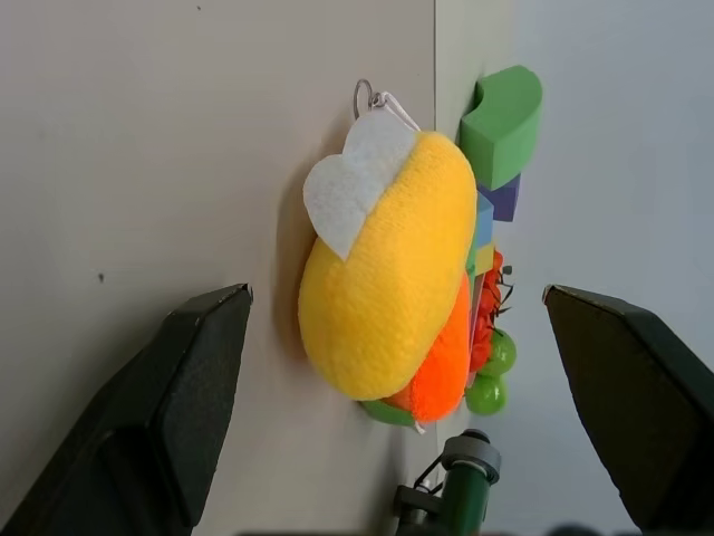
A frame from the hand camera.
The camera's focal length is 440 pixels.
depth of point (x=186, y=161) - 0.094 metres.
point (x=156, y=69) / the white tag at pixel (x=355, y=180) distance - 0.058 metres.
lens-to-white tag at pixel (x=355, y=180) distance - 0.126 metres.
